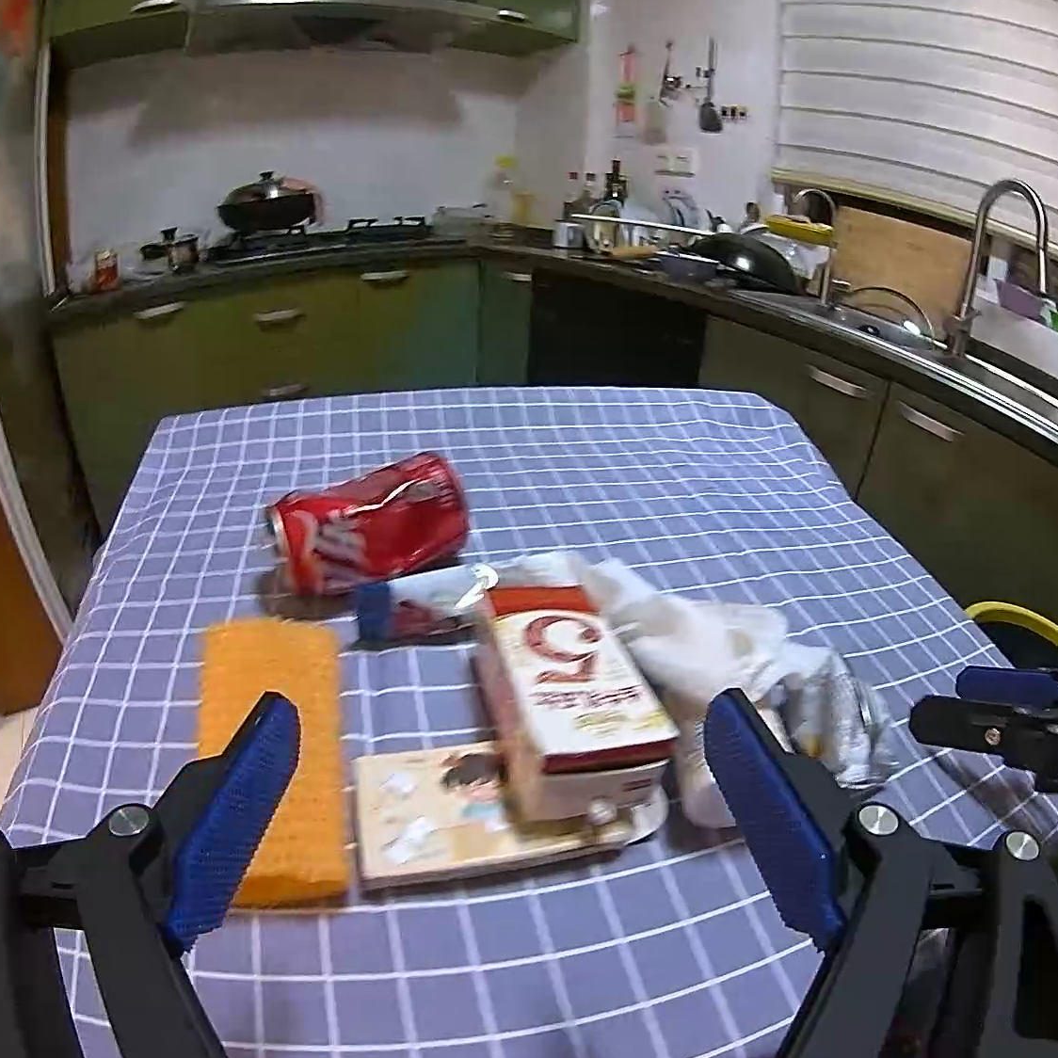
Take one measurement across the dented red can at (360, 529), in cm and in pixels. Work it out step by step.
True size ≈ 10.6 cm
Edge pixels: (281, 554), (463, 497)
Apparent size = √((463 − 281)² + (554 − 497)²) = 191 px
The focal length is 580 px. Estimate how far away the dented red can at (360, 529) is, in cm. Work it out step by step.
Depth = focal length × true size ÷ apparent size = 580 × 10.6 ÷ 191 = 32.2 cm
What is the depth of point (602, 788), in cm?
18.8
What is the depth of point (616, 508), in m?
0.420
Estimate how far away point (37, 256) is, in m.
1.019
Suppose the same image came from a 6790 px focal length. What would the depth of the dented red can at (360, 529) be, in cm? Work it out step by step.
Depth = focal length × true size ÷ apparent size = 6790 × 10.6 ÷ 191 = 376.8 cm
